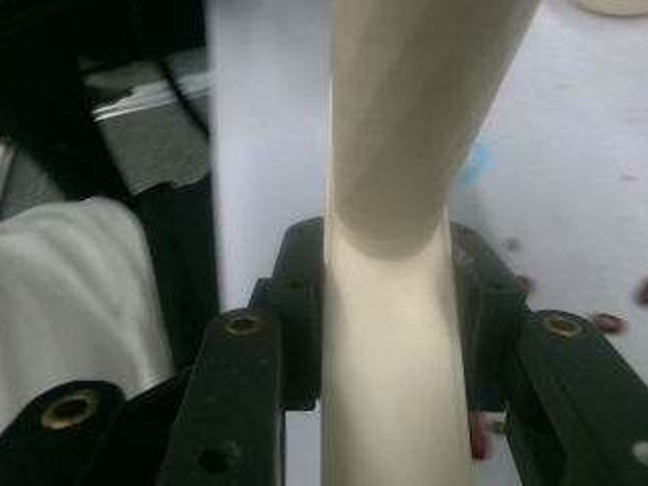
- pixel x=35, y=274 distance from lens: 0.224 meters.
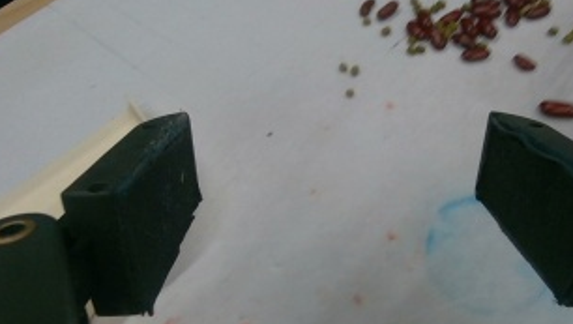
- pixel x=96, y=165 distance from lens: 0.085 meters.
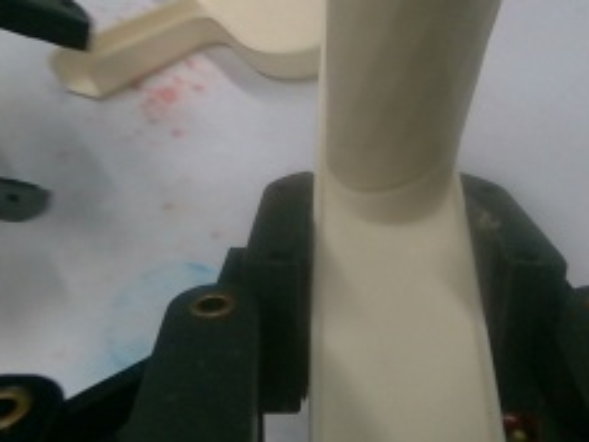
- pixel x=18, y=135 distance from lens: 0.291 meters.
